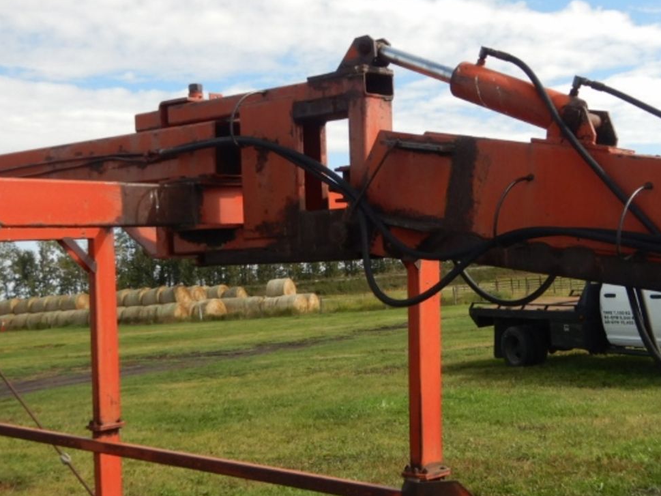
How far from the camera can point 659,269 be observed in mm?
2806

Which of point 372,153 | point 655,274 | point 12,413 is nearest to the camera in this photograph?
point 655,274

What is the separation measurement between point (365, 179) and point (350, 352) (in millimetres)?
17537

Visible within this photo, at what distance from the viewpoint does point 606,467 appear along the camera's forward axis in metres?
8.53

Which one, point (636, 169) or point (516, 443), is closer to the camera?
point (636, 169)

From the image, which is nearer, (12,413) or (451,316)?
(12,413)

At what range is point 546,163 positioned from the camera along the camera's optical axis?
3.07 m

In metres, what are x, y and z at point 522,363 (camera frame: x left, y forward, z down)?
(-3.10, 16.31, 1.86)

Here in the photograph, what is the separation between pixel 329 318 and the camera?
34.7 metres

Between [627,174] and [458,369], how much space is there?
46.2 feet

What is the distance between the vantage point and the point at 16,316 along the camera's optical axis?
43.0m

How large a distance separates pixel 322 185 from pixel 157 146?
2.54 feet

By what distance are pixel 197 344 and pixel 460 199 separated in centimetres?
2429

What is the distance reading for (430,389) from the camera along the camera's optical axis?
4.62 metres

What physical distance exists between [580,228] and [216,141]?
64.6 inches

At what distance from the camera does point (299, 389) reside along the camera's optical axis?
15501 millimetres

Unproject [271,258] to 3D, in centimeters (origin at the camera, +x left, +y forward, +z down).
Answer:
(22, 397, 4)

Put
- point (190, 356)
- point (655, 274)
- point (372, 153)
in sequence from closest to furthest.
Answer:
1. point (655, 274)
2. point (372, 153)
3. point (190, 356)

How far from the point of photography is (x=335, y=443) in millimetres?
10605

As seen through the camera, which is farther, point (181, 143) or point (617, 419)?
point (617, 419)

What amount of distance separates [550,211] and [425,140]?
58cm

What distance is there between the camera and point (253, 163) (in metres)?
4.02

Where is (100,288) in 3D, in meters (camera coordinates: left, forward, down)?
(1.48, 6.80, 0.26)
